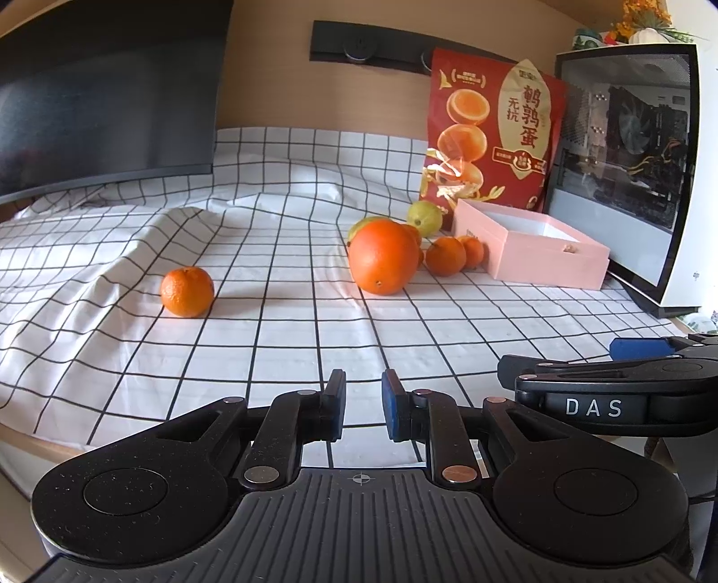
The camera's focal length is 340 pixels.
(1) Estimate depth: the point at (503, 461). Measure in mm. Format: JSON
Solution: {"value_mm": 69}
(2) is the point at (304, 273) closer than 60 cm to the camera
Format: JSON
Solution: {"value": true}
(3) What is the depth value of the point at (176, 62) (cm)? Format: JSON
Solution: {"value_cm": 37.3}
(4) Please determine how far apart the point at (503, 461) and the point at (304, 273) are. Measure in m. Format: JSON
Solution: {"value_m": 0.326}
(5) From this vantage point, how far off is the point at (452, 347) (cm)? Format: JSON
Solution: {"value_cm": 26.9}
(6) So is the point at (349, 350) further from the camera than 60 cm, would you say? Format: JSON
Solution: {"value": false}
